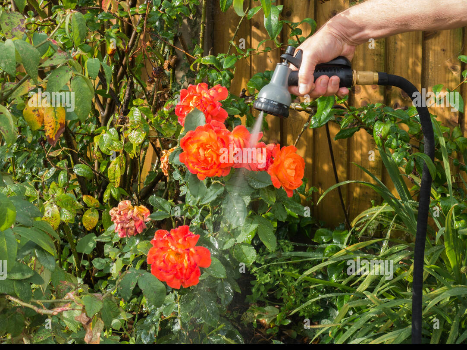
How long is the spray nozzle near (289, 77) in actual size?
Answer: close to 172 mm
How far do you reckon the spray nozzle near (289, 77) is from the black rubber hose near (422, 195)?
Answer: Around 261 mm.
